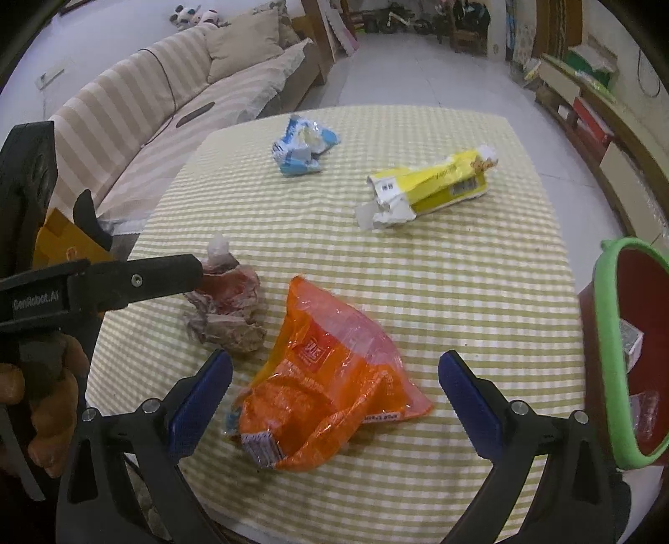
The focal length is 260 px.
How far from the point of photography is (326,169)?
270 mm

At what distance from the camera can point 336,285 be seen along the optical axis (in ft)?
0.67

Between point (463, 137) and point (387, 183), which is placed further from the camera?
point (463, 137)

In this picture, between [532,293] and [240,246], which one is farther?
[240,246]

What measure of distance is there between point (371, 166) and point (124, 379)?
367mm

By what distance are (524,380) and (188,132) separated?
94.6 cm

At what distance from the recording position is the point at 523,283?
170 millimetres

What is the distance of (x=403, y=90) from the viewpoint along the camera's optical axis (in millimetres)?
1235

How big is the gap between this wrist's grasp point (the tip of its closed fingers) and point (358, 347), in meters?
0.02

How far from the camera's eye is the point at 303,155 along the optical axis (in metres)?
0.26

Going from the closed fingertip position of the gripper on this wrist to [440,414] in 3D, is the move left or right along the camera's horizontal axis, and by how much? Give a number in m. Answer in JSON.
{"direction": "right", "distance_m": 0.069}

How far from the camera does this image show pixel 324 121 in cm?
32.5

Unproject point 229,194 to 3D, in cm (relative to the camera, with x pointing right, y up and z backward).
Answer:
(-13.1, 10.7, -28.7)

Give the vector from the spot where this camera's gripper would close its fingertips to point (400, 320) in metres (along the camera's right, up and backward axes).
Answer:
(0.046, 0.009, -0.051)

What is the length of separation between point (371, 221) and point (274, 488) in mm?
231

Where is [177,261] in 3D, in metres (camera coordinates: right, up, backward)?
(-0.073, 0.009, -0.103)

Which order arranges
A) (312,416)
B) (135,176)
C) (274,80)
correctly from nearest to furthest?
1. (312,416)
2. (135,176)
3. (274,80)

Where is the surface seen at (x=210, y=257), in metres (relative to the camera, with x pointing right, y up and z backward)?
(-0.098, 0.019, -0.183)

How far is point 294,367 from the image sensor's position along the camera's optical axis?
0.418ft

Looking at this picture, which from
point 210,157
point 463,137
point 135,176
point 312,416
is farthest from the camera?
point 135,176

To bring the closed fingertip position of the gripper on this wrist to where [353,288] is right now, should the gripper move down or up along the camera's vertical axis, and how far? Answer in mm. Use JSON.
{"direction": "up", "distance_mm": 32}

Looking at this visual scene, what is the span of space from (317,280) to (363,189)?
106 mm

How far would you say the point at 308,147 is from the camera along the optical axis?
252mm

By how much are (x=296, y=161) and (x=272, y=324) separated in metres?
0.17

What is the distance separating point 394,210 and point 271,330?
0.13 metres

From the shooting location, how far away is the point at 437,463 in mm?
128

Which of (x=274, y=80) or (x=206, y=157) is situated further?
(x=274, y=80)
